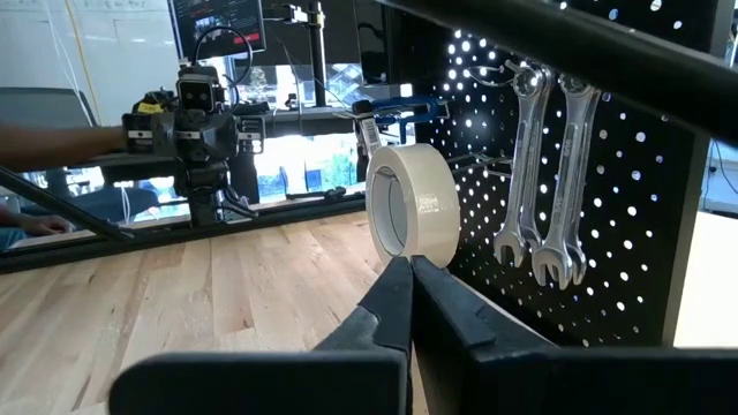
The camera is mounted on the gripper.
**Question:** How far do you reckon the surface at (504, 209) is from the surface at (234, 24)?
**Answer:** ~107.1 centimeters

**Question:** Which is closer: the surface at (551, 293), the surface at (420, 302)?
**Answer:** the surface at (420, 302)

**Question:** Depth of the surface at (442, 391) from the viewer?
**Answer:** ~7.3 centimeters

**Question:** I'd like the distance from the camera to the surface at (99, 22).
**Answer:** ~217.0 centimeters

